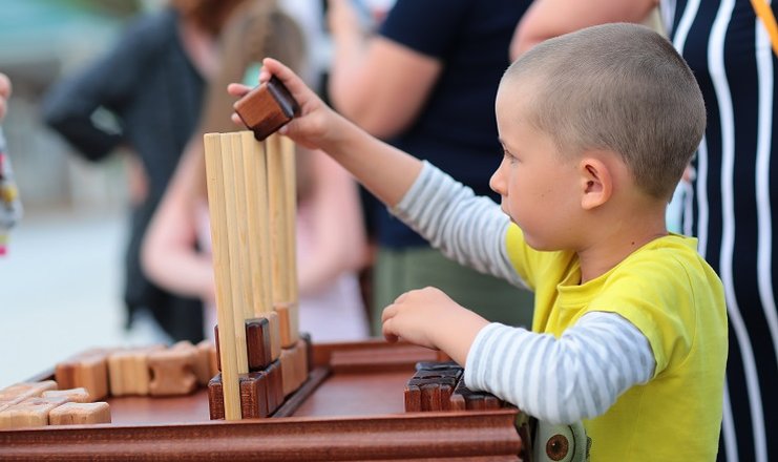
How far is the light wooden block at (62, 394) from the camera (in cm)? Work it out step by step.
Edge pixels: (40, 396), (90, 396)
Physical span ≈ 4.2 cm
Apparent span = 90 - 40 = 50 px
Focal length ≈ 2870 px
Depth = focal length · physical span / apparent span = 2870 · 4.2 / 50 = 241.1 cm
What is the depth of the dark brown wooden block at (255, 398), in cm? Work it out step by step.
Edge pixels: (253, 372), (255, 418)
Physical span ≈ 3.8 cm
Apparent span = √((255 - 253)² + (418 - 372)²) = 46 px
Depth = focal length · physical span / apparent span = 2870 · 3.8 / 46 = 237.1 cm
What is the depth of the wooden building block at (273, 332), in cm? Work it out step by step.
Edge pixels: (271, 310), (277, 358)
Physical span ≈ 4.1 cm
Apparent span = √((277 - 271)² + (358 - 310)²) = 48 px
Depth = focal length · physical span / apparent span = 2870 · 4.1 / 48 = 245.1 cm
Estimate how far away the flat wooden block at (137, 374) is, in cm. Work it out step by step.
Edge pixels: (111, 393), (163, 347)
Physical span ≈ 6.2 cm
Apparent span = √((163 - 111)² + (393 - 347)²) = 69 px
Depth = focal length · physical span / apparent span = 2870 · 6.2 / 69 = 257.9 cm
